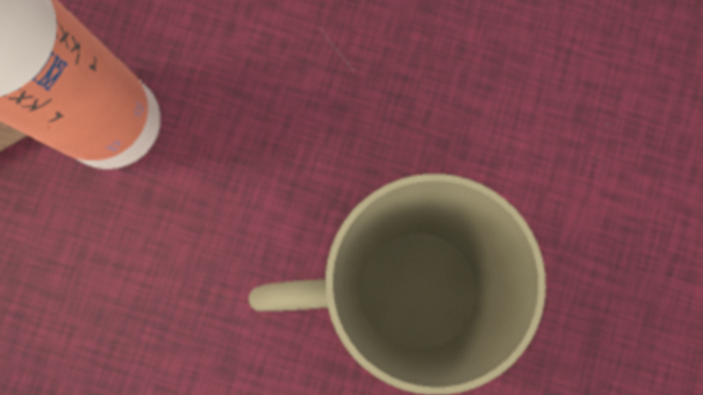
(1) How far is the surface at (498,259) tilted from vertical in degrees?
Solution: 4
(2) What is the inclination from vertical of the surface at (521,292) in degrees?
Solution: 1
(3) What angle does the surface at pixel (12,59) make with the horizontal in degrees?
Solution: 89
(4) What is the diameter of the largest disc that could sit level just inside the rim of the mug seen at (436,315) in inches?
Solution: 2.9
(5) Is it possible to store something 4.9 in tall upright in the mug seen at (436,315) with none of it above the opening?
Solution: no
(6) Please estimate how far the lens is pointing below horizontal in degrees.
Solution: 77
